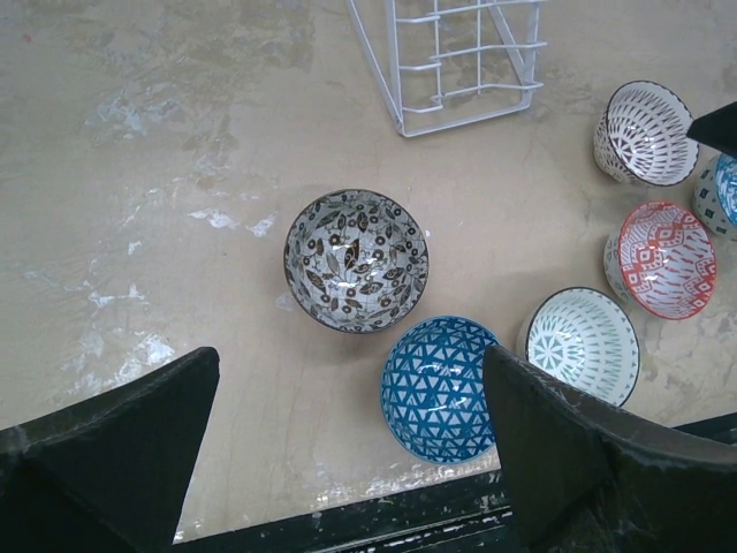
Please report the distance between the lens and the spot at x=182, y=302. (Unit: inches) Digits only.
14.8
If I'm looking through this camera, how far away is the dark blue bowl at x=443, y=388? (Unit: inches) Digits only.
16.0
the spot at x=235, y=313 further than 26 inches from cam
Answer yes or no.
no
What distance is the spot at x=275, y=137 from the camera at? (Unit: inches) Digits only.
16.5
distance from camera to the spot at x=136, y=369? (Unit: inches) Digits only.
14.1
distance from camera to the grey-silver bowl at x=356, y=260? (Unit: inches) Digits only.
16.0
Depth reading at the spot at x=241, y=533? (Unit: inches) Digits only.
14.1
